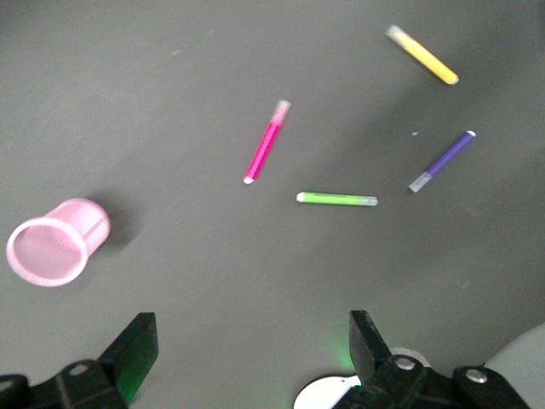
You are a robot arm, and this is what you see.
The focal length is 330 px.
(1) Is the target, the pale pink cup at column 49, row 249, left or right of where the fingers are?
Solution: left
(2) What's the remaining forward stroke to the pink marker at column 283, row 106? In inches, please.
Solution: around 13.6 in
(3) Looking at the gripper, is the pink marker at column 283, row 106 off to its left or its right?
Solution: right
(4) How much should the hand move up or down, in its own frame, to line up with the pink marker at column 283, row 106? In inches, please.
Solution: up by 7.2 in
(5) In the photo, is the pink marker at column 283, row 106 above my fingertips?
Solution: yes
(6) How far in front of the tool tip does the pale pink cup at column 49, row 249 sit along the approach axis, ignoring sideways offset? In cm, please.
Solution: around 30.6 cm
